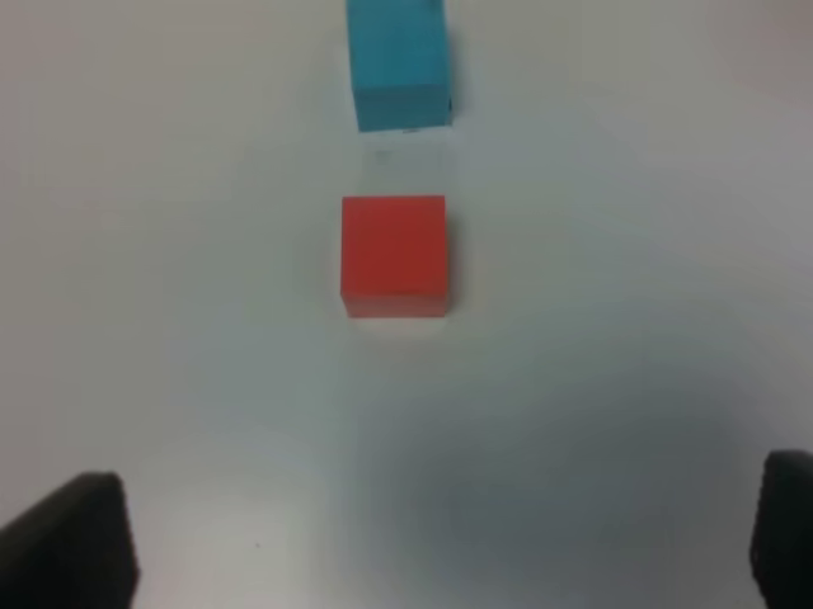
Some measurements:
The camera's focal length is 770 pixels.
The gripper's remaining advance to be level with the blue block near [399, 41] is 23.4 cm.
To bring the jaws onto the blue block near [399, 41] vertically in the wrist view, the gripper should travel 5.1 cm up.
